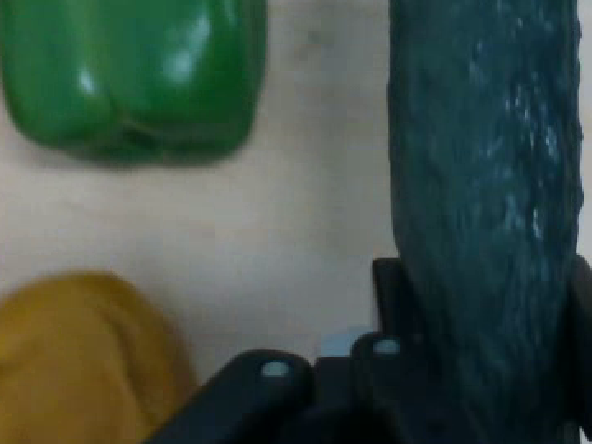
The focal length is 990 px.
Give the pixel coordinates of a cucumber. [484, 138]
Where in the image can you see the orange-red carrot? no orange-red carrot visible
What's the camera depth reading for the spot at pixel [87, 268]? 291 mm
